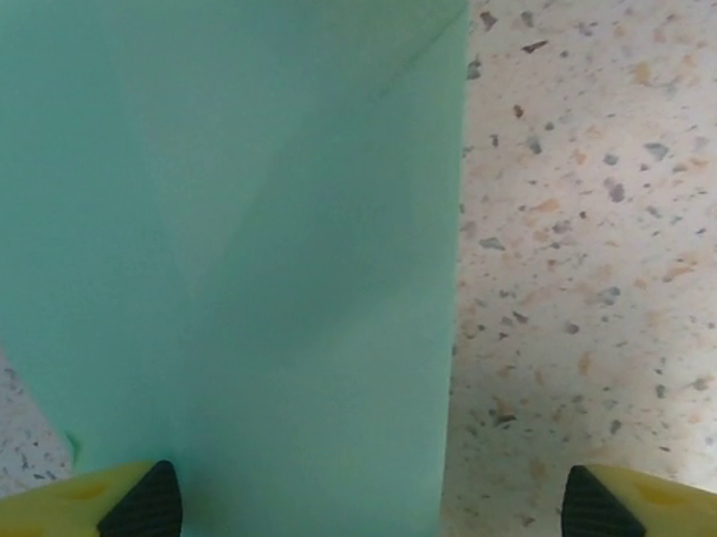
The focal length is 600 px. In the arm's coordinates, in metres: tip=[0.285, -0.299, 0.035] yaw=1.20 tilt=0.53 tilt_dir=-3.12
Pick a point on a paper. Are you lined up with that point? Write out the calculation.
Paper: at (170, 142)
Spot straight below the gripper: (395, 453)
Offset right in the picture ≈ -0.048 m
Offset up in the picture ≈ 0.062 m
Picture right, in the arm's axes = (cos(yaw), sin(yaw)) = (cos(1.20), sin(1.20)) = (0.362, 0.932)
Picture up, in the arm's axes = (-sin(yaw), cos(yaw)) = (-0.932, 0.362)
Move = offset right × picture right + offset up × picture up = -0.048 × (0.362, 0.932) + 0.062 × (-0.932, 0.362) = (-0.075, -0.022) m
New position = tip + move = (0.285, -0.299) + (-0.075, -0.022) = (0.210, -0.321) m
Distance to move = √((-0.075)² + (-0.022)²) = 0.078 m
Lined up (within 0.02 m)? 0.078 ≥ 0.02, so no
